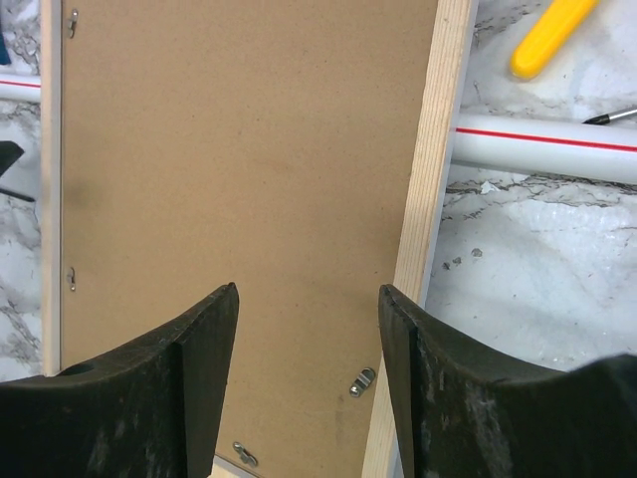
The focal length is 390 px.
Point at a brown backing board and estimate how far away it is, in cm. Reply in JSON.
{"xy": [240, 133], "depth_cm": 24.9}
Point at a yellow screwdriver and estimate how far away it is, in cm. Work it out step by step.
Location: (523, 65)
Edges: (538, 22), (563, 43)
Size in the image = sqrt((563 - 538)**2 + (43 - 22)**2) = 33 px
True size ~ 1.7 cm
Depth = focal length * true size / size in the image = 390 * 1.7 / 33 = 20.1 cm
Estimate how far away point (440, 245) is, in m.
0.233
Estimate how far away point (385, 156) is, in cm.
20.9
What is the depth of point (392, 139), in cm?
20.6
